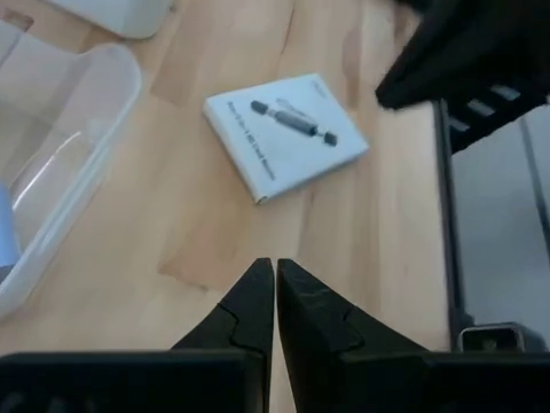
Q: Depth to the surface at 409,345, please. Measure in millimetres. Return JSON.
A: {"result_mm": 61}
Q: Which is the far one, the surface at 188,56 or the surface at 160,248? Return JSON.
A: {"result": "surface at 188,56"}
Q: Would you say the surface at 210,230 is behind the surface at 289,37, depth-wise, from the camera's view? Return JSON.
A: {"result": false}
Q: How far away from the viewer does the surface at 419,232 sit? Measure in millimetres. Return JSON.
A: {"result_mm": 330}
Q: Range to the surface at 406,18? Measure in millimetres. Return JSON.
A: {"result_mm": 474}
